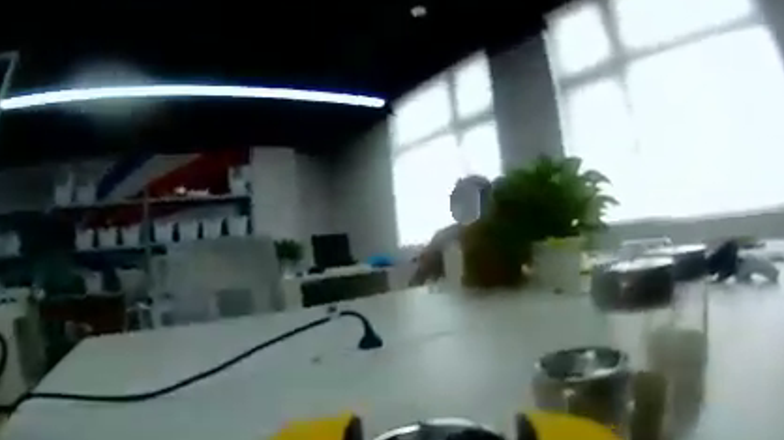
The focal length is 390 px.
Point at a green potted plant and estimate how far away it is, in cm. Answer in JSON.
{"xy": [546, 203], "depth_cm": 105.4}
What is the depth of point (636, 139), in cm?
240.8
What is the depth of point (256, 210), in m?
4.883
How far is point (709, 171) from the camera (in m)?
2.009
